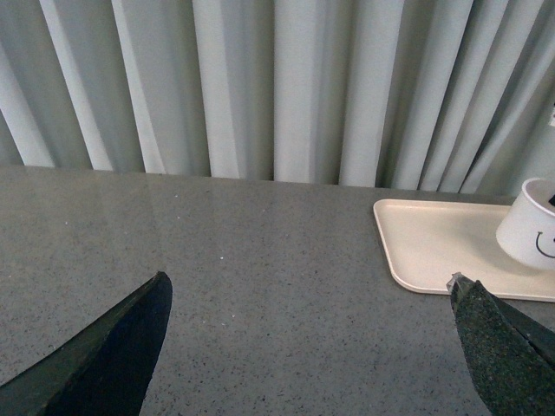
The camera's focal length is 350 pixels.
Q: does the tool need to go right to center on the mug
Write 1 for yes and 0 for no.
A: 1
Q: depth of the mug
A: 39.5 centimeters
